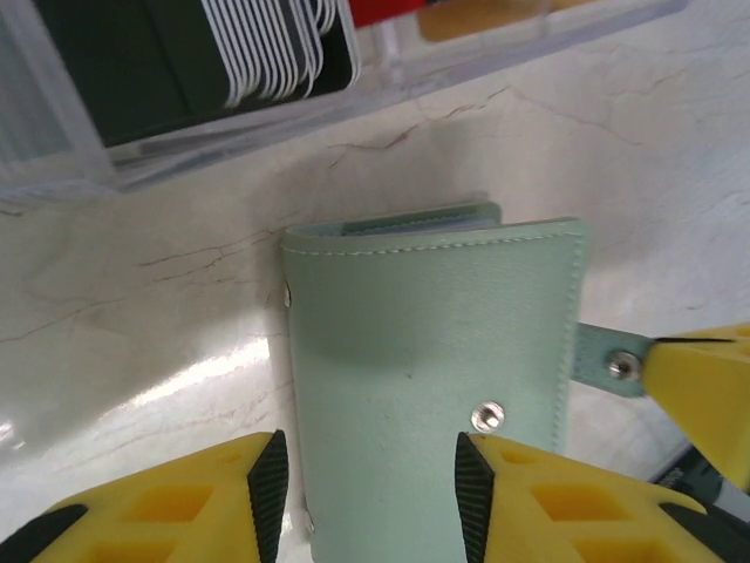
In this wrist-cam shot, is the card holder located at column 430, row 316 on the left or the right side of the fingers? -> Right.
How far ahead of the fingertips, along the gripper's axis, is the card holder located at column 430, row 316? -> 1.2in.
